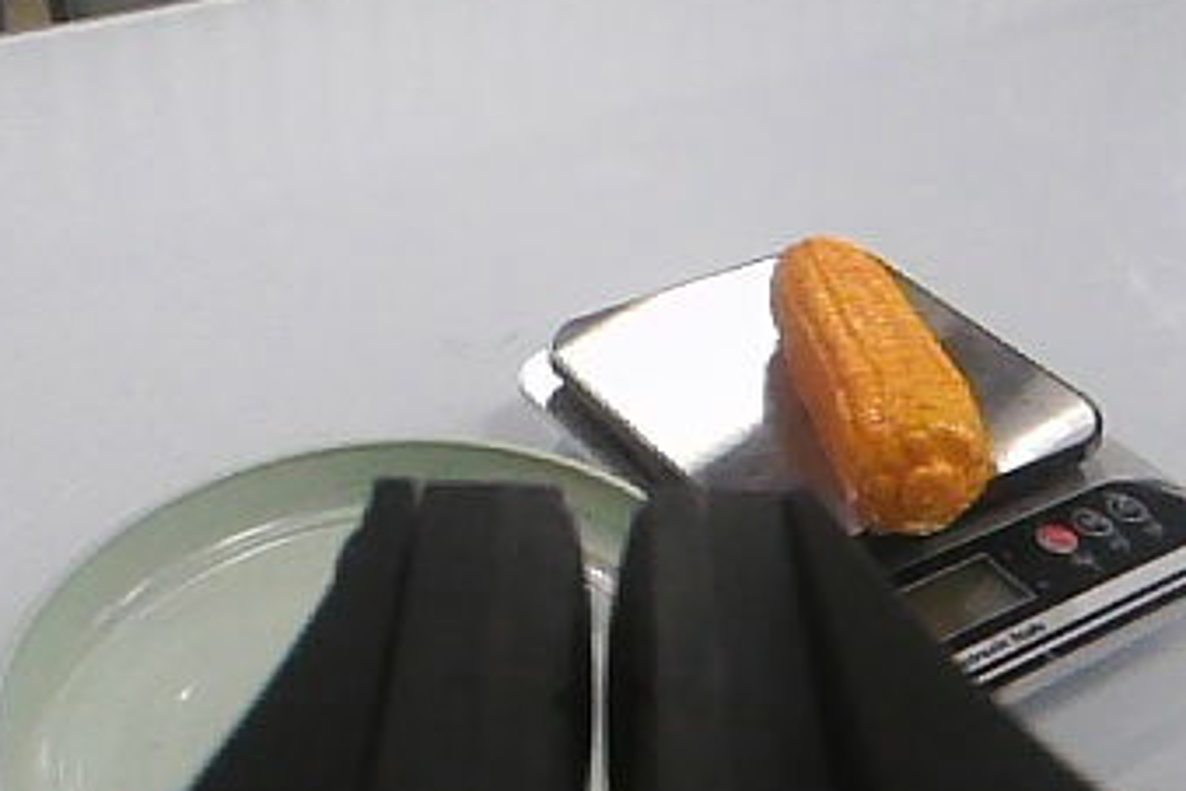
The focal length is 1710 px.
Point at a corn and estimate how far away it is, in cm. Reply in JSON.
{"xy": [893, 407], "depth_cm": 47.1}
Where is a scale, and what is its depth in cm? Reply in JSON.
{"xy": [1079, 547], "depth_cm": 50.1}
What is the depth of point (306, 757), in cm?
8.3
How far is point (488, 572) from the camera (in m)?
0.10
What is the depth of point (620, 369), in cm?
55.2
